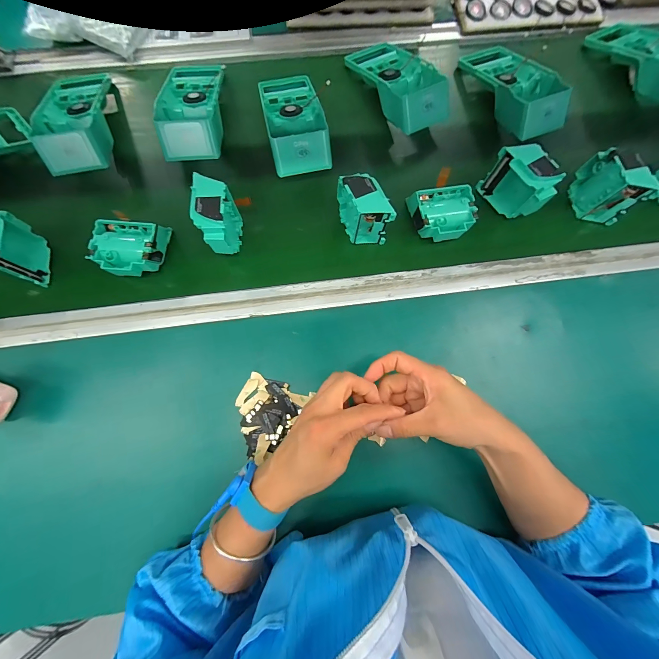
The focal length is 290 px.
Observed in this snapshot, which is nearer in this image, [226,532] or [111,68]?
[226,532]

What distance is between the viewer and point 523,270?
1.287 ft

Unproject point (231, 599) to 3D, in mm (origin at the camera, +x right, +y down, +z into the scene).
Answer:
(-85, 235, 253)

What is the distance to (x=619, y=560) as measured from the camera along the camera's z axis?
0.249m

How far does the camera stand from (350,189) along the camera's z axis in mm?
338

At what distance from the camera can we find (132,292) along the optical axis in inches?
15.41

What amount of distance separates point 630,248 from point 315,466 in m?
0.532

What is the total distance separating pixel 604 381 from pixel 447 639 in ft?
2.281

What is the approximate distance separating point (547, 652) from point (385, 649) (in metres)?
0.091

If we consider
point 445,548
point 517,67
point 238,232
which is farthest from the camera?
point 517,67

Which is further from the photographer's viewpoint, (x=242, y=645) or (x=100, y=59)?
(x=100, y=59)

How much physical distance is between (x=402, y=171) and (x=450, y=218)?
120 mm

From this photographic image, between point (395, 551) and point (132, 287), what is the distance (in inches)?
16.61

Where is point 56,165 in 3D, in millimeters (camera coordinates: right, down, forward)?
(-363, -219, 385)

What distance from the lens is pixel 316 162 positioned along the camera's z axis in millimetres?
400

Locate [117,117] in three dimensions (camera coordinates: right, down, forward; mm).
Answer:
(-334, -336, 457)

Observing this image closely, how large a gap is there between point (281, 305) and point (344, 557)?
271 mm

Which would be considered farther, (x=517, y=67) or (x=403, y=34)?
(x=403, y=34)

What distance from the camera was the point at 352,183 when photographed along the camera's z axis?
0.341 metres

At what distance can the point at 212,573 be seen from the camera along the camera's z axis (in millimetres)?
249

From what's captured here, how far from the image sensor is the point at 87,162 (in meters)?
0.397

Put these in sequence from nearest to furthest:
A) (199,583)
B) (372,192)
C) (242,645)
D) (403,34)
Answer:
(242,645), (199,583), (372,192), (403,34)

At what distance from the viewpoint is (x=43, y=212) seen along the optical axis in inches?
16.43
